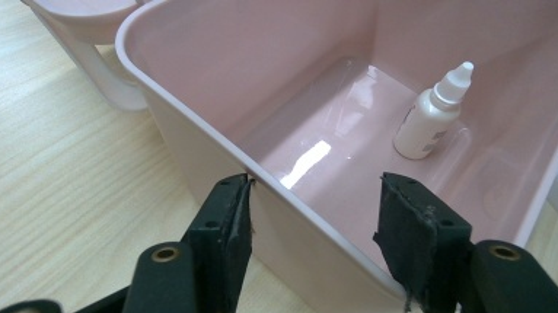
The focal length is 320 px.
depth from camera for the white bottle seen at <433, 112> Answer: 21.3 centimeters
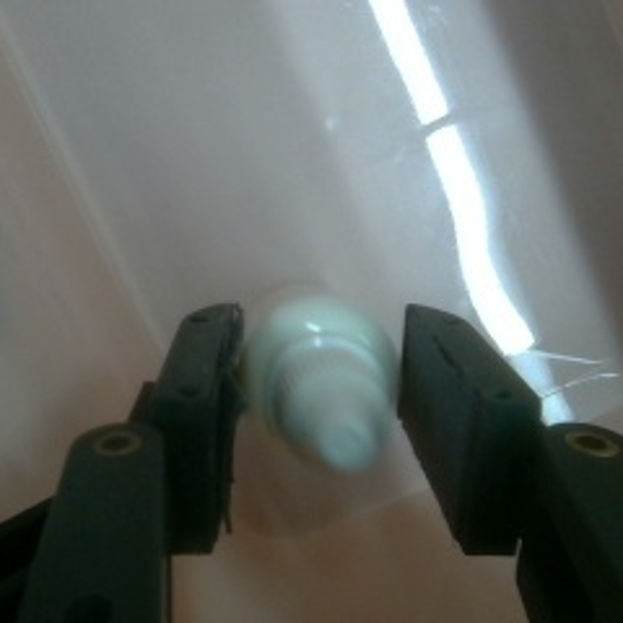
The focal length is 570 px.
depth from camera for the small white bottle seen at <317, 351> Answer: 8.5 centimeters
